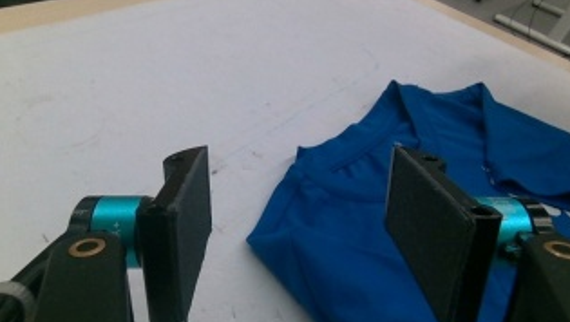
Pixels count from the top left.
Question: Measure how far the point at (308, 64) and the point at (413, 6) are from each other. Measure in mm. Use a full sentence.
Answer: The distance from the point at (308, 64) to the point at (413, 6) is 250 millimeters.

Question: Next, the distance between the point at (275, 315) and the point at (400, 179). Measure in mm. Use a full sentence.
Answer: Taking depth into account, the point at (275, 315) and the point at (400, 179) are 105 millimeters apart.

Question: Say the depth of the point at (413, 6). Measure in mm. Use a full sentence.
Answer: From the viewpoint of this photo, the point at (413, 6) is 523 millimeters away.

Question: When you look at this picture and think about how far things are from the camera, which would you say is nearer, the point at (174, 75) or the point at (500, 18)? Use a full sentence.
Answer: Comparing the point at (174, 75) and the point at (500, 18), the smaller distance from the camera belongs to the point at (174, 75).

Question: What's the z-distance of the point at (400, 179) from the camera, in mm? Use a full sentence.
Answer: Seen from the camera, the point at (400, 179) lies at a depth of 105 millimeters.

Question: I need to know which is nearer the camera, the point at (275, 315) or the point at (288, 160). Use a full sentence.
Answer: When the point at (275, 315) and the point at (288, 160) are compared by distance to the camera, the closer is the point at (275, 315).

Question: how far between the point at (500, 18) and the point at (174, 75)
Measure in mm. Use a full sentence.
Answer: Measured point to point, the point at (500, 18) and the point at (174, 75) are 2800 millimeters apart.

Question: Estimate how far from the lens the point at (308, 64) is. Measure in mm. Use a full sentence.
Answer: Along the camera's viewing axis, the point at (308, 64) is 354 millimeters out.

